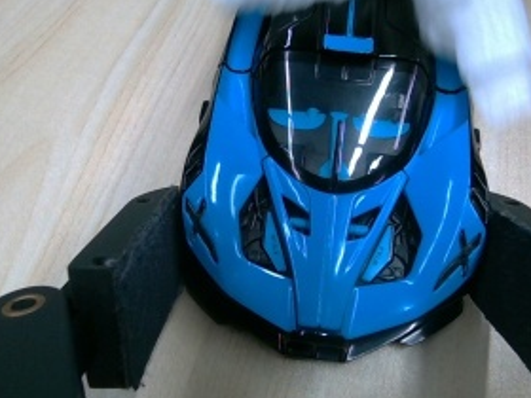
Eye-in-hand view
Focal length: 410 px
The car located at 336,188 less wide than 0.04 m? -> no
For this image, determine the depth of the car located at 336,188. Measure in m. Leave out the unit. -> 0.079
